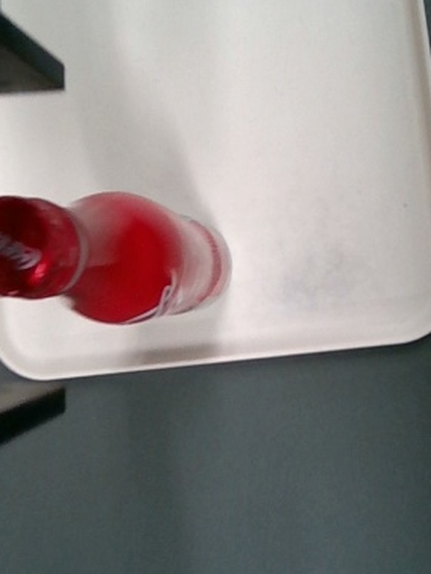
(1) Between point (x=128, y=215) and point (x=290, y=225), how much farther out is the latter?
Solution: around 11.2 cm
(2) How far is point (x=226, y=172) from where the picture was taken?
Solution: around 32.6 cm
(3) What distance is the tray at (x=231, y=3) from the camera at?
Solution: around 32.1 cm
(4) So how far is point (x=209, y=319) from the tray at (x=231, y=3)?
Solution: around 17.7 cm
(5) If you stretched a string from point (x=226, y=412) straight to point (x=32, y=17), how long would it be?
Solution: around 25.7 cm
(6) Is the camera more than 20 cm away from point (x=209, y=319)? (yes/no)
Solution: yes
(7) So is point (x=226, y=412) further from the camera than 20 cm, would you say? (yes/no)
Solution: yes
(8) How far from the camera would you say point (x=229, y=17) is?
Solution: around 32.1 cm
